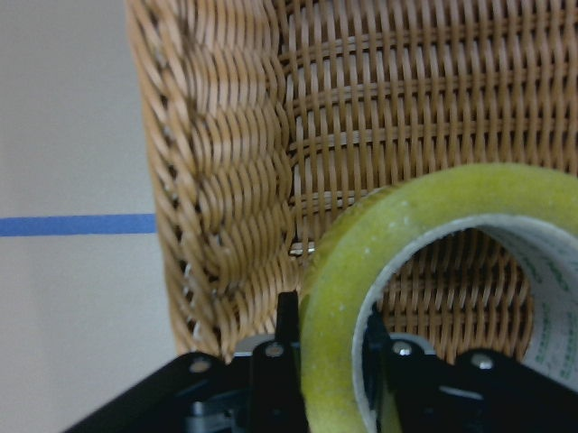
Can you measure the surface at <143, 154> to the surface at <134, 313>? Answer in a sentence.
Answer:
Going straight from the surface at <143, 154> to the surface at <134, 313> covers 93 millimeters.
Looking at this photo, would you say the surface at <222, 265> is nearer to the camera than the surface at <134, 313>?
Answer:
Yes
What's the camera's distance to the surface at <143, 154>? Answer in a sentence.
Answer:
The distance between the camera and the surface at <143, 154> comes out to 228 millimeters.
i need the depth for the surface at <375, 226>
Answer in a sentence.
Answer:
In this image, the depth of the surface at <375, 226> is roughly 119 millimeters.
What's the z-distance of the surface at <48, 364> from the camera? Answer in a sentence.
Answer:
The surface at <48, 364> lies at roughly 259 millimeters from the camera.
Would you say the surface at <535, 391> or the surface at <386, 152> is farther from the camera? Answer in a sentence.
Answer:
Of the surface at <535, 391> and the surface at <386, 152>, the one farther from the camera is the surface at <386, 152>.
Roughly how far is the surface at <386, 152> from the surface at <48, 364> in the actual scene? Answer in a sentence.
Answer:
The vector from the surface at <386, 152> to the surface at <48, 364> has a length of 237 millimeters.
